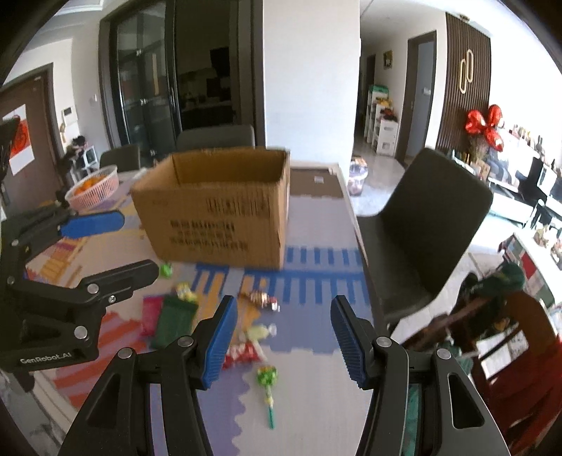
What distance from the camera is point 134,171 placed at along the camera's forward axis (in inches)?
30.00

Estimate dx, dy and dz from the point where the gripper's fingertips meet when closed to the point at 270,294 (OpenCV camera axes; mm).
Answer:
(-21, 41, 180)

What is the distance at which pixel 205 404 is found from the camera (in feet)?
0.60

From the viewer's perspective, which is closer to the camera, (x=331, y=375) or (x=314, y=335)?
(x=331, y=375)

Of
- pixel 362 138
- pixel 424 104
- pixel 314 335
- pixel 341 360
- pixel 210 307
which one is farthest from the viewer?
pixel 362 138

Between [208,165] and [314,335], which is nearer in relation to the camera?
[314,335]

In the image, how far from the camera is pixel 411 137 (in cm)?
277.9

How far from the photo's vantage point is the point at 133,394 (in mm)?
44

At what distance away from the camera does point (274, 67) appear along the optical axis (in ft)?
3.37

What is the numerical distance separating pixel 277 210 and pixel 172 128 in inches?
69.56

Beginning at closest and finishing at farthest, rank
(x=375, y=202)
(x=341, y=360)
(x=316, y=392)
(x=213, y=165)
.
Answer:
(x=316, y=392)
(x=341, y=360)
(x=213, y=165)
(x=375, y=202)

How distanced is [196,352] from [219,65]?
405.0 centimetres

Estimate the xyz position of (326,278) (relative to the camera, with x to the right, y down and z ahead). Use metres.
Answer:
(0.065, 0.058, 0.330)

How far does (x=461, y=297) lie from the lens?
364 millimetres

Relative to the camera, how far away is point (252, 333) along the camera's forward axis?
0.25 meters

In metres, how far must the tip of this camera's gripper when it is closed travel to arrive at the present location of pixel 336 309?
0.03

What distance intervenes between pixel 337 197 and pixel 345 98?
102.9 centimetres

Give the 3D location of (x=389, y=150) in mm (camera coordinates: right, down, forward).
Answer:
(1745, -1506, 3060)

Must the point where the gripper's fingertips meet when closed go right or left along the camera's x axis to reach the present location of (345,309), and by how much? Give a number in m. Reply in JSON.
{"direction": "right", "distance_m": 0.029}

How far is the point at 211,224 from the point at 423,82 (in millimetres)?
3739

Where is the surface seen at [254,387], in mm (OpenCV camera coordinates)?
(-35, 168, 206)

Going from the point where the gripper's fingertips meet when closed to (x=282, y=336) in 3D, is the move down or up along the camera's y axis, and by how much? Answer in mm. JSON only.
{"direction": "down", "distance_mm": 85}

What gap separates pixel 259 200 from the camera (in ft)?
0.82

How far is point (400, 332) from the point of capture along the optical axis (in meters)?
0.98

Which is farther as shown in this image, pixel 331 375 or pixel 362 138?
pixel 362 138

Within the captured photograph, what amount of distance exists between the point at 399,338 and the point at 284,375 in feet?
3.37

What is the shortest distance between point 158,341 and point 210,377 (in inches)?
8.48
